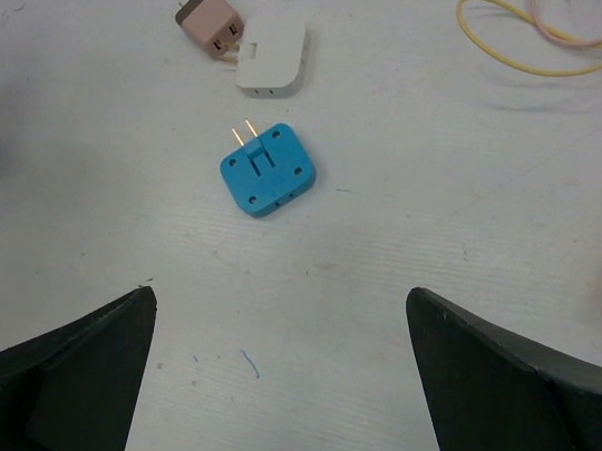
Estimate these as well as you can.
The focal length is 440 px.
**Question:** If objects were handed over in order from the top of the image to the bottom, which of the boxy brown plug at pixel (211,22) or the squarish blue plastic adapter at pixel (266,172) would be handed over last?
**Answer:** The squarish blue plastic adapter.

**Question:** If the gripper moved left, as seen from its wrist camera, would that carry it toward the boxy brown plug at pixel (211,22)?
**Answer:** Yes.

